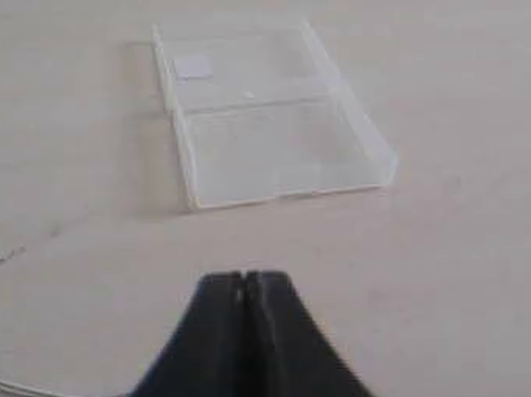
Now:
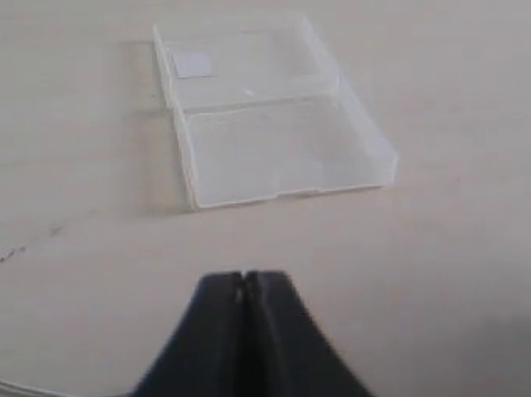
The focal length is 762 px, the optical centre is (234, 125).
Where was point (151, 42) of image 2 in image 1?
[151, 44]
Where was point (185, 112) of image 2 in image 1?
[185, 113]
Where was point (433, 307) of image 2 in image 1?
[432, 308]
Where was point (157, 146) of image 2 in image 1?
[156, 147]
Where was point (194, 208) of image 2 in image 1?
[194, 209]
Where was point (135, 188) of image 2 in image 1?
[135, 189]
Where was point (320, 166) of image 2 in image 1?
[319, 167]
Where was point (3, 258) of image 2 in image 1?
[3, 259]
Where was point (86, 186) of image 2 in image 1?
[85, 188]
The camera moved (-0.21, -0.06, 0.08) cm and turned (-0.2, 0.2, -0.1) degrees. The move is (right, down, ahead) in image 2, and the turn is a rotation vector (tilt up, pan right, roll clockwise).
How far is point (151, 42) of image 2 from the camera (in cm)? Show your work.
In image 1: (151, 44)
Lens distortion: small
Without the rotation = (151, 44) rotated by (0.2, -0.2, 0.1) degrees = (148, 41)
Parallax in x = 148 - 151 = -3 px, too small to triangulate
Depth by eye ≈ 54.0 cm
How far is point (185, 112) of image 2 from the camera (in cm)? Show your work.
In image 1: (185, 113)
Lens distortion: small
Without the rotation = (185, 113) rotated by (0.2, -0.2, 0.1) degrees = (182, 110)
Parallax in x = 182 - 185 = -3 px, too small to triangulate
Depth by eye ≈ 46.8 cm
